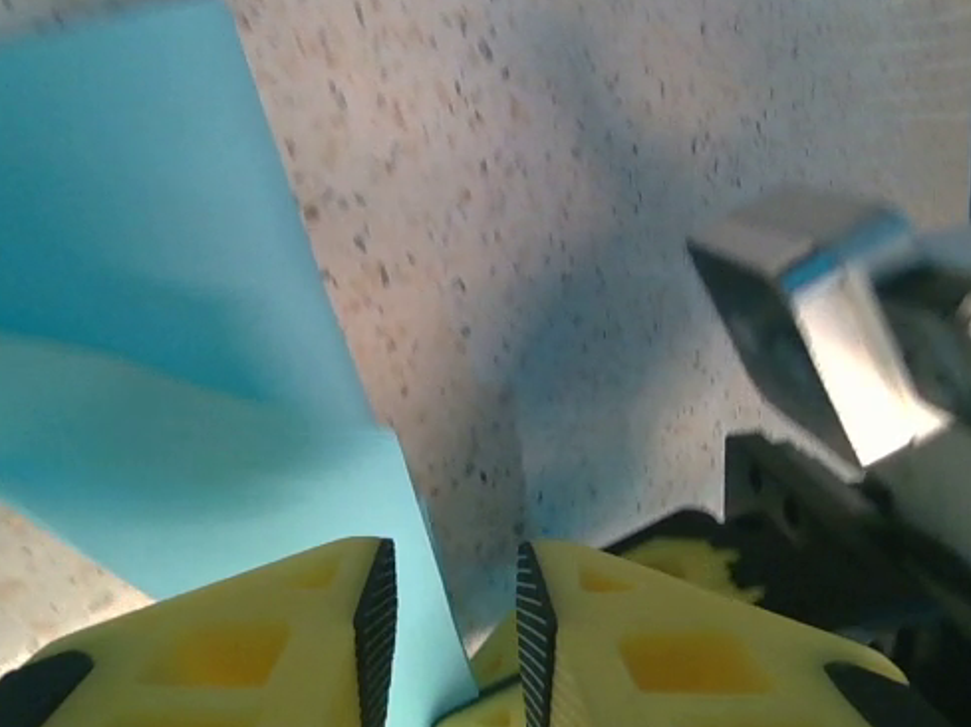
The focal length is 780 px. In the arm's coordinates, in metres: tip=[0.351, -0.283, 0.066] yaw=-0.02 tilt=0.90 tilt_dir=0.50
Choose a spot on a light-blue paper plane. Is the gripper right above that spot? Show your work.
Light-blue paper plane: pixel (64, 277)
Spot straight below the gripper: (228, 480)
Error right in the image ~ -0.026 m
Error up in the image ~ 0.035 m
Image right, in the arm's axes = (cos(yaw), sin(yaw)) = (cos(-0.02), sin(-0.02)) = (1.000, -0.020)
Image up, in the arm's axes = (-sin(yaw), cos(yaw)) = (0.020, 1.000)
Move = error right * image right + error up * image up = -0.026 * (1.000, -0.020) + 0.035 * (0.020, 1.000) = (-0.025, 0.036) m
Goal = tip + move = (0.351, -0.283) + (-0.025, 0.036) = (0.326, -0.247) m
Distance to move = sqrt((-0.025)**2 + 0.036**2) = 0.044 m
Lined up (within 0.02 m)? 0.044 >= 0.02, so no
